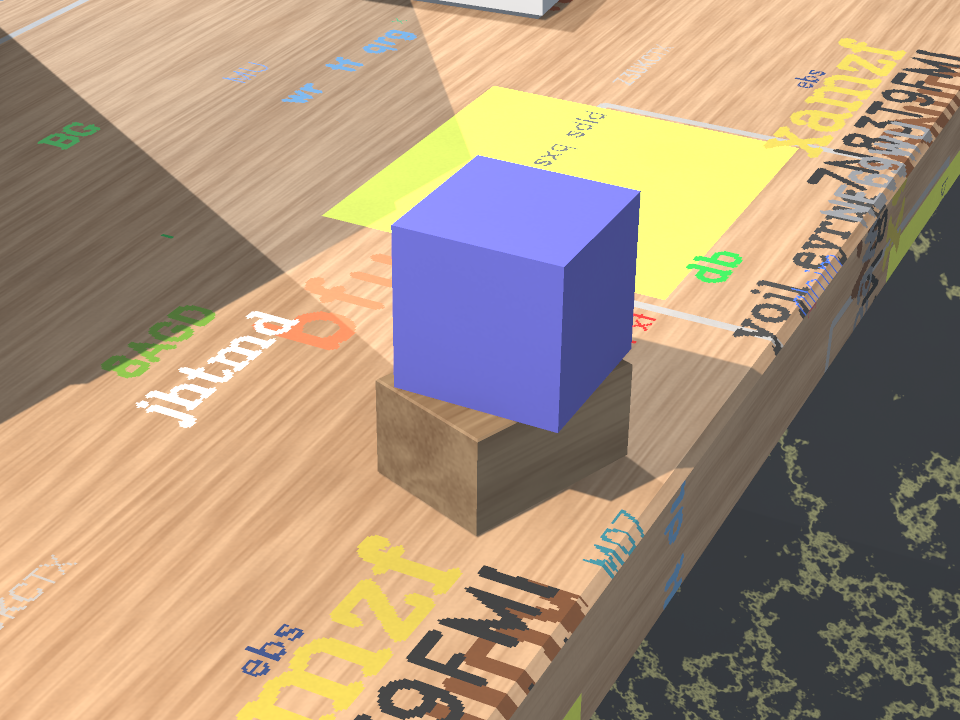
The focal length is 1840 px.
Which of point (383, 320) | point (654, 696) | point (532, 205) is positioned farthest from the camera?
point (654, 696)

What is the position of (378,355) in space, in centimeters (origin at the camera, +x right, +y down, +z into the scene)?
(-2.1, -0.1, 37.3)

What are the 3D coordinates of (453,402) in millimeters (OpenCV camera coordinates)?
(-5, 7, 319)

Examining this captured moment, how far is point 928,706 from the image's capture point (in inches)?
33.81

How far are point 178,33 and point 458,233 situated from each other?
9.71 inches

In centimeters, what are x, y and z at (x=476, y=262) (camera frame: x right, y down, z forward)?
(-0.1, -1.6, 30.3)

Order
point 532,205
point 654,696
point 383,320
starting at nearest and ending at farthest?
point 532,205 < point 383,320 < point 654,696

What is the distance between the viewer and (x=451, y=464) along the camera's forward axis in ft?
1.043

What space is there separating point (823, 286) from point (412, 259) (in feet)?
0.419

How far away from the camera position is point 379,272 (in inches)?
15.88

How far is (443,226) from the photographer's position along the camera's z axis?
0.307 metres

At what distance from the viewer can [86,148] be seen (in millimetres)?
458

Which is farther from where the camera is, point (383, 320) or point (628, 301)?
point (383, 320)

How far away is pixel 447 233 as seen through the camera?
0.305 metres

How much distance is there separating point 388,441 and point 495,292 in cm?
4.1

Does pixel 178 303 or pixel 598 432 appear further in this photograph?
pixel 178 303

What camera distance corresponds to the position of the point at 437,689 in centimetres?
28.6

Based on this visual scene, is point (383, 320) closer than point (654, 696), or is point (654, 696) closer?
point (383, 320)

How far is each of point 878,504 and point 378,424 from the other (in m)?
0.530

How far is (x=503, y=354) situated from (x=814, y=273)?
0.392 feet

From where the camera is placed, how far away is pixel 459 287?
0.307 meters

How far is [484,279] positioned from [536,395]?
0.072 feet

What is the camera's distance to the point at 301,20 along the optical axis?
53.6 centimetres
